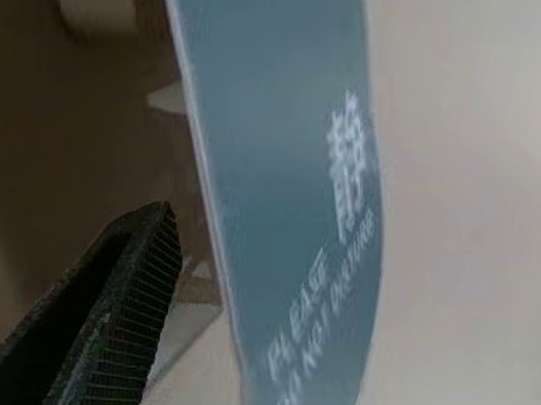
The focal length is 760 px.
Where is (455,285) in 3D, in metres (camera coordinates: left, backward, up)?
(-0.132, -0.521, -0.059)

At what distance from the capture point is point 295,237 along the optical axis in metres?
0.134

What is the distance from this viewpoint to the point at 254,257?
0.116m

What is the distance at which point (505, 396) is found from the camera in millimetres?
739

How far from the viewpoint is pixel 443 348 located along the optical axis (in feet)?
1.723

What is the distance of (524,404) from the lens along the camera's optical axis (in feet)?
2.751

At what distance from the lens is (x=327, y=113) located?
0.148m

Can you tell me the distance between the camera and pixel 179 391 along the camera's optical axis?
26.6 centimetres

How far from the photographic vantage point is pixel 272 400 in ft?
0.415

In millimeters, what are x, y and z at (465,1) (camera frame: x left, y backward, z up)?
(-120, -454, 123)

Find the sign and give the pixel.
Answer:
(279, 169)
